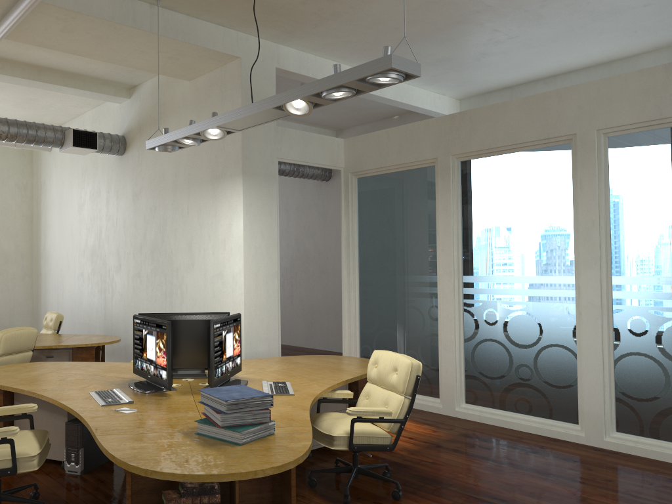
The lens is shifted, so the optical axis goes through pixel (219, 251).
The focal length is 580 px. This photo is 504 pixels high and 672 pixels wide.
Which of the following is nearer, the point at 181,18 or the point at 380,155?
the point at 181,18

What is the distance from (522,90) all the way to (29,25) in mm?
7150

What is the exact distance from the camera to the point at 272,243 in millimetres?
6993

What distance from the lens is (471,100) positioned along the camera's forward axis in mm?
9469

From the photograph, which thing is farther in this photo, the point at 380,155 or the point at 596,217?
the point at 380,155

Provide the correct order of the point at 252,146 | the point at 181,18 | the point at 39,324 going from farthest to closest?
the point at 39,324 > the point at 252,146 > the point at 181,18

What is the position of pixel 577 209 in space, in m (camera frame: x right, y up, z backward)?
(3.42, 0.41, -5.56)

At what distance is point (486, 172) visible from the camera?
6.34m

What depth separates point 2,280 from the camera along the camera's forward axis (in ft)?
38.8

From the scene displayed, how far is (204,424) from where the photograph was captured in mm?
3273

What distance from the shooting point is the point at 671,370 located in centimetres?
501

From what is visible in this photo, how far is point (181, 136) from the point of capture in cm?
534

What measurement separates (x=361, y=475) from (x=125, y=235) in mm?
5402

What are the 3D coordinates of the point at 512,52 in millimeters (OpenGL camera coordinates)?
(3777, 2572, -7517)

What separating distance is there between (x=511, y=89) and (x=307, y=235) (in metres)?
4.81

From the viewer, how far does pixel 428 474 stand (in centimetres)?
470

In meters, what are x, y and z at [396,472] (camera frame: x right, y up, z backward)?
(1.45, -1.80, -4.75)

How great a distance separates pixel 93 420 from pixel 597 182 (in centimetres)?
496

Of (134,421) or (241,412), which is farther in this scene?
(134,421)

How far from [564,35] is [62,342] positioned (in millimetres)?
7260

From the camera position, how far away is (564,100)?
5.64 metres

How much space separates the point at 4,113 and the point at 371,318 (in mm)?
7124

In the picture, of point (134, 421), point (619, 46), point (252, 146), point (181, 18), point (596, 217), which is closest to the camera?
point (134, 421)
